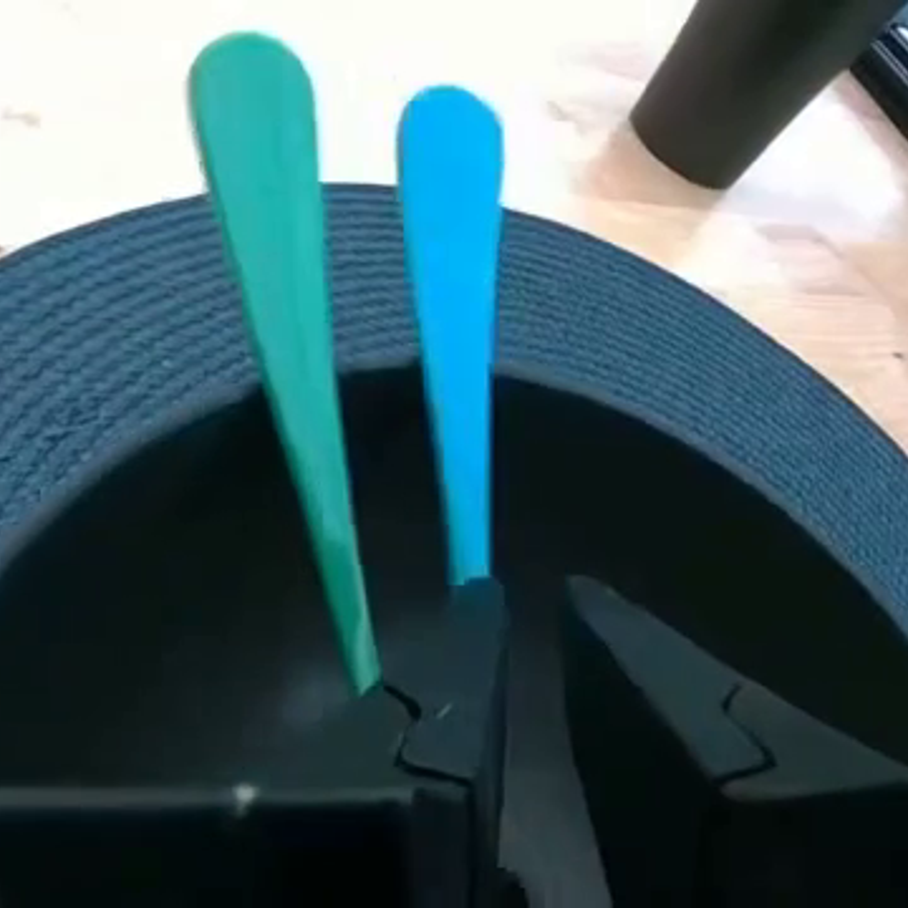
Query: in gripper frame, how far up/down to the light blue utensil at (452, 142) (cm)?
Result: 5.8 centimetres up
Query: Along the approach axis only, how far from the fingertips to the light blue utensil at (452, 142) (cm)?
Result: 2.2 centimetres
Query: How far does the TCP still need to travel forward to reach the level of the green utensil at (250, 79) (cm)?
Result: 1.1 centimetres
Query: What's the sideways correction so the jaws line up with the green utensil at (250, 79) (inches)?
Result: 1.3 inches left
